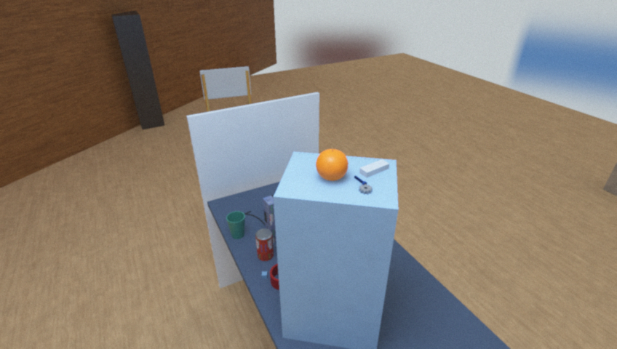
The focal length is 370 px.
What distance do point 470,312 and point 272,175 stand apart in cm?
115.5

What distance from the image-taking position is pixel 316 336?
3.806ft

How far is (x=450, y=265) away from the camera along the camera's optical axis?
2.38 metres

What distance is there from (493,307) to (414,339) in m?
1.18

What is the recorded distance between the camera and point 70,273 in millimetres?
2331

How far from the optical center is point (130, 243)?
2.57m

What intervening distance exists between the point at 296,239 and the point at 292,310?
0.935 feet

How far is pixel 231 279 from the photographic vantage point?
7.340ft

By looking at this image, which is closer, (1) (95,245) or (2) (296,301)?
(2) (296,301)

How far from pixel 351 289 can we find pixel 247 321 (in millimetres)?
1212

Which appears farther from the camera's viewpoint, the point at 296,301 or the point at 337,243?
the point at 296,301

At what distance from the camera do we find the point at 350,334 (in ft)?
3.69

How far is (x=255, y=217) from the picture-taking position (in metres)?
1.72

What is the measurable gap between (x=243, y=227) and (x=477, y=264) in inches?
64.27

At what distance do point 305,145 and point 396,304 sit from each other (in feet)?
3.28

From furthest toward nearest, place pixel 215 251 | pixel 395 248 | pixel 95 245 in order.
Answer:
pixel 95 245
pixel 215 251
pixel 395 248

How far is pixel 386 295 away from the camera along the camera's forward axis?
52.65 inches

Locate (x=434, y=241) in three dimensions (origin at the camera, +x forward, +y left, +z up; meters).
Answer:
(2.569, -0.879, -0.469)

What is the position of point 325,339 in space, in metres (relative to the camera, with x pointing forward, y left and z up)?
(1.161, -0.054, -0.521)

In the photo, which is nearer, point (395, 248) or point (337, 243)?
point (337, 243)

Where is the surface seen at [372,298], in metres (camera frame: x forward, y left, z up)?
(1.025, -0.179, -0.345)

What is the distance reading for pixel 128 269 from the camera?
236.1 centimetres

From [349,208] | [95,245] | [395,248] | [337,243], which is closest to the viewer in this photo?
[349,208]
